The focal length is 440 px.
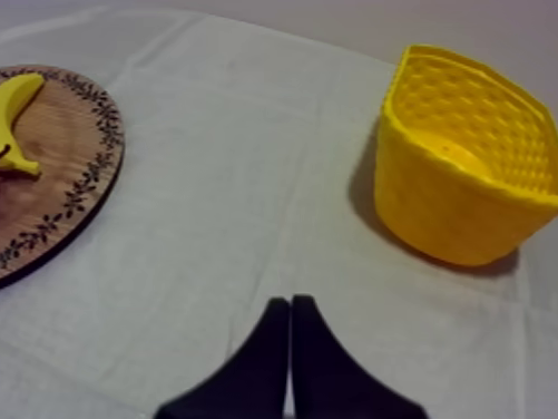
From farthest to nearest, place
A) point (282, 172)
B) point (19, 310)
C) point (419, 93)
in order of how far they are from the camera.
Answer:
point (419, 93) → point (282, 172) → point (19, 310)

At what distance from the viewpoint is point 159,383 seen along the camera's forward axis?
241mm

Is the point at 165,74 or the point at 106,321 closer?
the point at 106,321

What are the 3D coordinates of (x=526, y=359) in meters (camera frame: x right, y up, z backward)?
(0.200, -0.124, -0.297)

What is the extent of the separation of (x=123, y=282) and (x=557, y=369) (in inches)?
13.88

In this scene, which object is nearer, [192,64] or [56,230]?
[56,230]

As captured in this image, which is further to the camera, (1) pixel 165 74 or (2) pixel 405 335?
(1) pixel 165 74

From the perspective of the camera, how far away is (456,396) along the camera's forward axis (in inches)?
10.53

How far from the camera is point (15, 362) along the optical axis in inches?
8.80

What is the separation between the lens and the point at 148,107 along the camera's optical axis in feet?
1.372

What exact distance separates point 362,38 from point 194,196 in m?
0.383

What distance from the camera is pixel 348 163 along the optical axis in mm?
418

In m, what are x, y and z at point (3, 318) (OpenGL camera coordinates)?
(-0.185, -0.072, -0.241)

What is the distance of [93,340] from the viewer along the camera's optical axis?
0.816 ft

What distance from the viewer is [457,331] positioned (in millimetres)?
306

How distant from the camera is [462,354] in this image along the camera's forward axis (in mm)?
292

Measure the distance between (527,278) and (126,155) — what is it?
387 mm

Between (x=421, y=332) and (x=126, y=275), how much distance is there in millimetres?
217

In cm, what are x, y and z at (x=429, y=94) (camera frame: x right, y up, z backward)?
(16.5, 12.8, -44.6)

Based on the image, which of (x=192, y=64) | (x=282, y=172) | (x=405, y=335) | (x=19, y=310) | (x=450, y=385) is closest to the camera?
(x=19, y=310)

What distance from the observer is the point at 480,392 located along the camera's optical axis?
0.271m

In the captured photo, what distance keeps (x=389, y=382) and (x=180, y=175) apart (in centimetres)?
23.3

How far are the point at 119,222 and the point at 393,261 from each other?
0.220 metres
